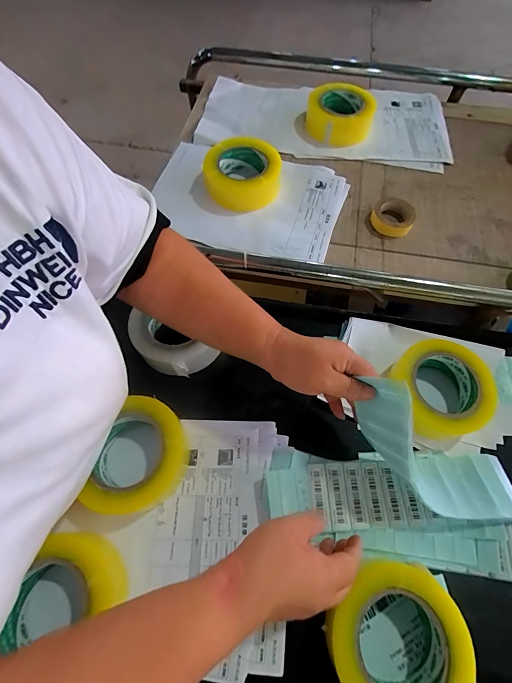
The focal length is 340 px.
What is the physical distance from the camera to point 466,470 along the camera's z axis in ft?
1.397

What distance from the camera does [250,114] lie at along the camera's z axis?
67.8 centimetres

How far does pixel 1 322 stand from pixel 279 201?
18.89 inches

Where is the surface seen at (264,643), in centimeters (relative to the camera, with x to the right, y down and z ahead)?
(1.0, 31.2, 36.3)

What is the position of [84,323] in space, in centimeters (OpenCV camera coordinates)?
(-13.1, -1.4, 26.6)

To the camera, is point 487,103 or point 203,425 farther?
point 487,103

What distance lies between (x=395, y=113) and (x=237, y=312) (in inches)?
25.42

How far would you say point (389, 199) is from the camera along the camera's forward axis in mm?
573

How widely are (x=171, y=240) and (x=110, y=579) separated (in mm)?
360

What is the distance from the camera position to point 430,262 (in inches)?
21.63

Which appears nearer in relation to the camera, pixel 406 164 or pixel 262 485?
pixel 262 485

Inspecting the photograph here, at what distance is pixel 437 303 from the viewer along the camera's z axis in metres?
0.533

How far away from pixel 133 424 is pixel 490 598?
1.527 feet

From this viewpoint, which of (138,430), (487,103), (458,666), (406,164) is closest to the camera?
(458,666)

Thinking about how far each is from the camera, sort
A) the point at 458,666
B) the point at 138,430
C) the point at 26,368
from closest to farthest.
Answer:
the point at 26,368 < the point at 458,666 < the point at 138,430

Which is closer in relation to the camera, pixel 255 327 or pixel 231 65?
pixel 255 327

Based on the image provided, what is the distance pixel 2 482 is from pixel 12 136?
20.9 centimetres

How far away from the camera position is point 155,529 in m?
0.413

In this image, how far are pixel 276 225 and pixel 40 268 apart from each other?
0.410m

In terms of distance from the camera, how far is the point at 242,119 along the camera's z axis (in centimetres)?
67.3

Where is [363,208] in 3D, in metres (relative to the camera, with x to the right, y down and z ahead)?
(0.195, -0.240, 0.597)

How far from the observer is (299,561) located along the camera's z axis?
0.294m

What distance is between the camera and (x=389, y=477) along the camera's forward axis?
430mm
